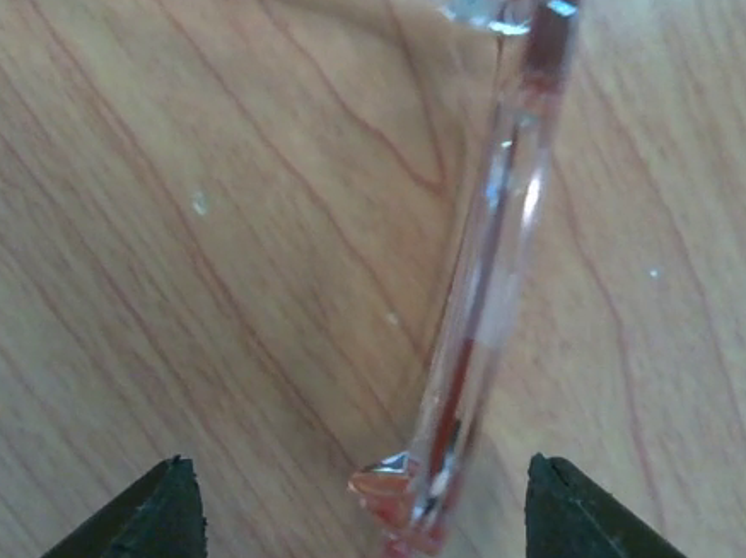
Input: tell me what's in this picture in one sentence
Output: a shiny, clear and reddish strip-like object lies on a wood-grain surface, with two dark gripper tips showing at the bottom edge.
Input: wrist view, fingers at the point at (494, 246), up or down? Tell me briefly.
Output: Up, as the camera sees it.
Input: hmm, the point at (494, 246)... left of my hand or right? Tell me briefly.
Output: Right, no doubt.
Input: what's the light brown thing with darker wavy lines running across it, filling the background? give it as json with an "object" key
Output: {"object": "wood-grain surface, likely a tabletop"}
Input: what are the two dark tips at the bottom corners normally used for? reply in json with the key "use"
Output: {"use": "gripping and picking things up"}
